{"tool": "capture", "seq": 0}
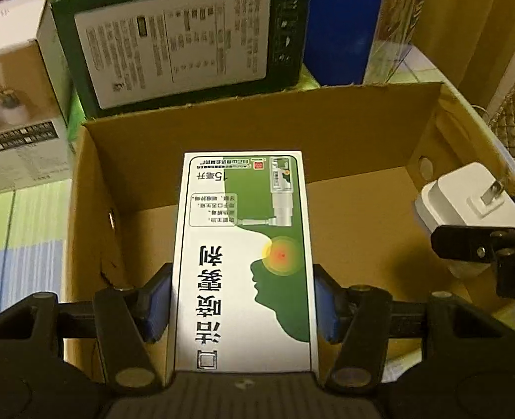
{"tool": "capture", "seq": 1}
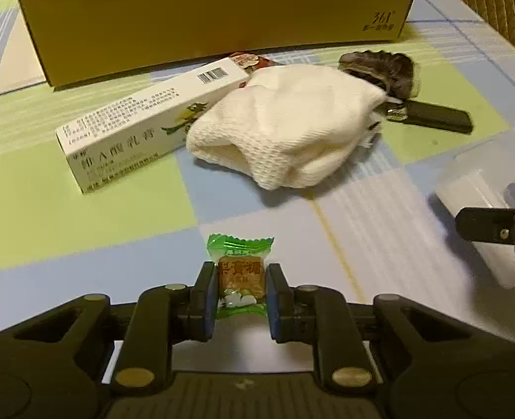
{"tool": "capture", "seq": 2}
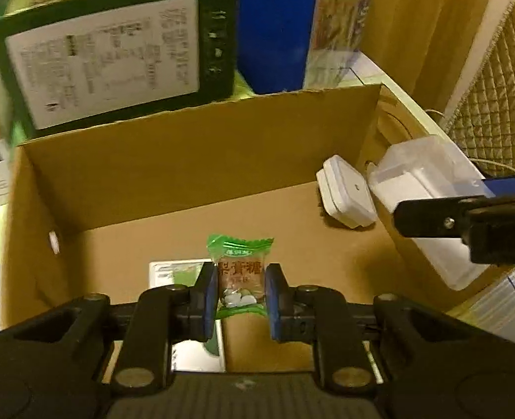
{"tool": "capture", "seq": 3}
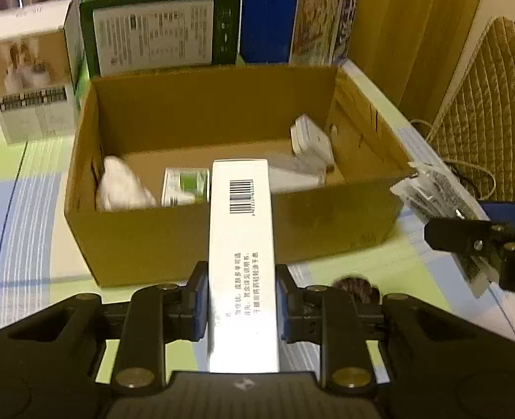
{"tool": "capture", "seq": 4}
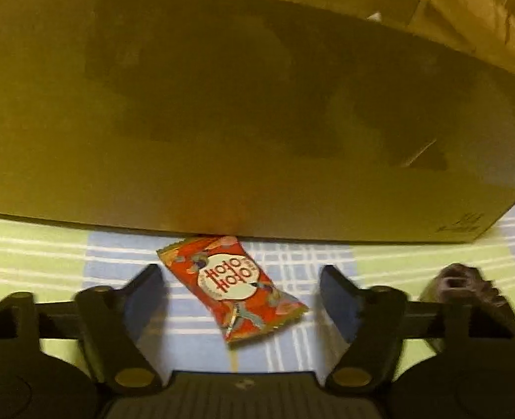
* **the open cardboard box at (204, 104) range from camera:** 116 mm.
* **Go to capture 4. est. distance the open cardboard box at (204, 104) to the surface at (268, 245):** 102 mm.
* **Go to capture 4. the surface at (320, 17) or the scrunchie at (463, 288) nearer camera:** The surface at (320, 17).
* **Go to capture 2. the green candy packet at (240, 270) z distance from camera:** 155 mm.
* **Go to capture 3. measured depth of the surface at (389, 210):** 389 mm.
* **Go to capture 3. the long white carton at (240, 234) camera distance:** 151 mm.
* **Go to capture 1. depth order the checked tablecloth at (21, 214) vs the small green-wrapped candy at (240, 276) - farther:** The checked tablecloth.
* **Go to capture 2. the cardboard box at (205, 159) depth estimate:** 332 mm.
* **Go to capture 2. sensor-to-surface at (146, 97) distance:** 304 mm.
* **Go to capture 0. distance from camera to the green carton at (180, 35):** 264 mm.
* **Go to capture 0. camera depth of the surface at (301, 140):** 338 mm.
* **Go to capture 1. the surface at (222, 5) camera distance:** 251 mm.
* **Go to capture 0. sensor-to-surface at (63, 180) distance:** 391 mm.
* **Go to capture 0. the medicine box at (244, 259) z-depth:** 143 mm.
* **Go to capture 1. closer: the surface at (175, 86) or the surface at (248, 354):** The surface at (248, 354).
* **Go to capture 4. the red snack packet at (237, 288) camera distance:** 162 mm.
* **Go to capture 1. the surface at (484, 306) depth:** 198 mm.
